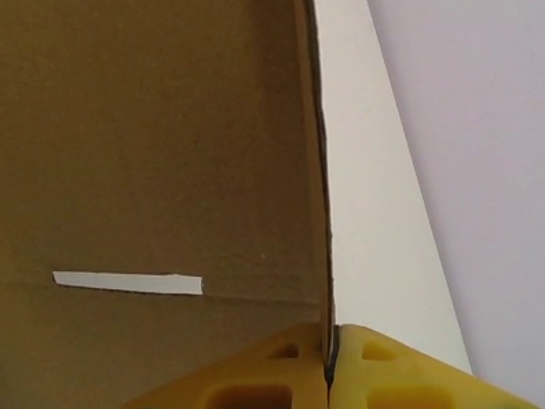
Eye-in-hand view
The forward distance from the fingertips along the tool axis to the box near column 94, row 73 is 5.6cm.
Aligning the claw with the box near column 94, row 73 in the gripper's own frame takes 5.8cm left and 3.4cm up.
